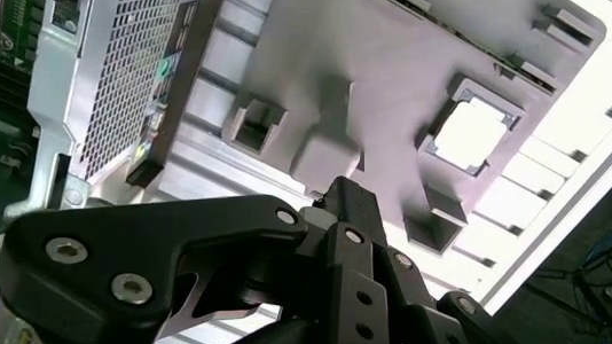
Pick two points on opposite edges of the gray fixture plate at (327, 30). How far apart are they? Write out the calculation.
Physical size ≈ 21.6 cm
Edge pixels: (272, 8), (531, 131)
Apparent size = √((531 - 272)² + (131 - 8)²) = 287 px
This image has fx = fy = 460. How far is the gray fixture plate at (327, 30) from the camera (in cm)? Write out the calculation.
Distance from the camera = focal length · physical size / apparent size = 460 · 21.6 / 287 = 34.6 cm
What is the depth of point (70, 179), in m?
0.232
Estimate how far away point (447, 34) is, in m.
0.321
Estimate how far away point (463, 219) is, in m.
0.357
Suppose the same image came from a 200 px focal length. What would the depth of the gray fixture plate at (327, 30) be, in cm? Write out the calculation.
Distance from the camera = focal length · physical size / apparent size = 200 · 21.6 / 287 = 15.1 cm
